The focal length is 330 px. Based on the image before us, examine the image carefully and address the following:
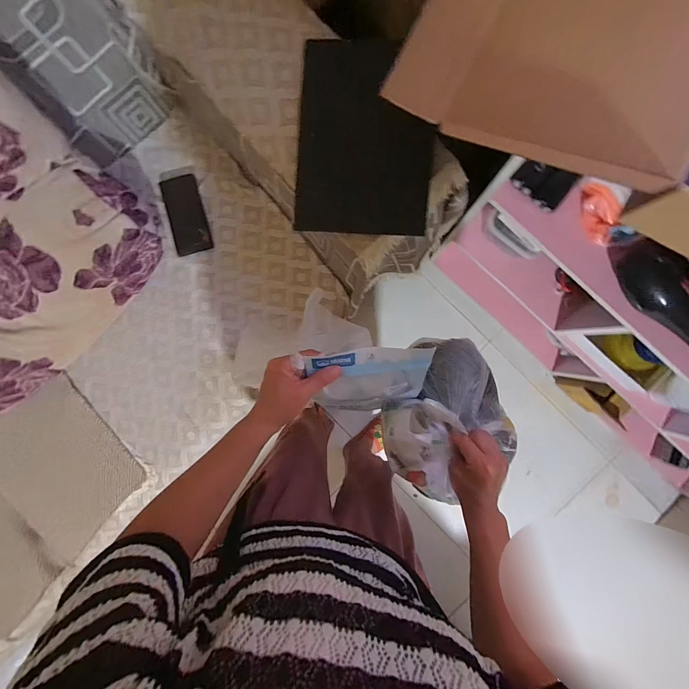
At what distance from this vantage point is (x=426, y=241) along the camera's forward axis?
780 millimetres

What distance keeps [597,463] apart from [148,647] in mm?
1354

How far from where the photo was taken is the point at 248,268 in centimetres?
80.7

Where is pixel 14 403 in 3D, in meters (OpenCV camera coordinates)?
(-0.766, 0.135, 0.775)

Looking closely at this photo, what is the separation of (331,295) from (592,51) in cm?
57.1

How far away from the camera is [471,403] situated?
1.507 feet

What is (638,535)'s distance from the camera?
102.3 centimetres

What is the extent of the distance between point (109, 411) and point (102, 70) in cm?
74.4

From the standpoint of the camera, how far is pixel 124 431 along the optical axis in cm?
80.4

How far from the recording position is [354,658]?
223mm

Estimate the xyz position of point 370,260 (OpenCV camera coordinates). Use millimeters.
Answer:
(53, -168, 654)

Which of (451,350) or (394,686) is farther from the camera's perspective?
(451,350)

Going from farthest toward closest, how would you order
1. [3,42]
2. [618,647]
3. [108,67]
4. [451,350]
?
1. [618,647]
2. [108,67]
3. [3,42]
4. [451,350]

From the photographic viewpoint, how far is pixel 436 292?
1.144 metres

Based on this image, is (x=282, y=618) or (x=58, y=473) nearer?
(x=282, y=618)

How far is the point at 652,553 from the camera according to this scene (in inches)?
38.80

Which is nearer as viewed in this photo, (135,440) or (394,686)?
(394,686)

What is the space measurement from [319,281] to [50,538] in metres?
0.909

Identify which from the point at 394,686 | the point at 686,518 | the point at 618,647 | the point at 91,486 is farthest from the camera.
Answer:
the point at 686,518

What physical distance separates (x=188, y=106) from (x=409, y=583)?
1016 millimetres

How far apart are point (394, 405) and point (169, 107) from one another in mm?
863

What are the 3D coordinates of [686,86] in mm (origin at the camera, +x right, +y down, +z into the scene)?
(353, -266, 334)

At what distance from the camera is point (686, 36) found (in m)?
0.346
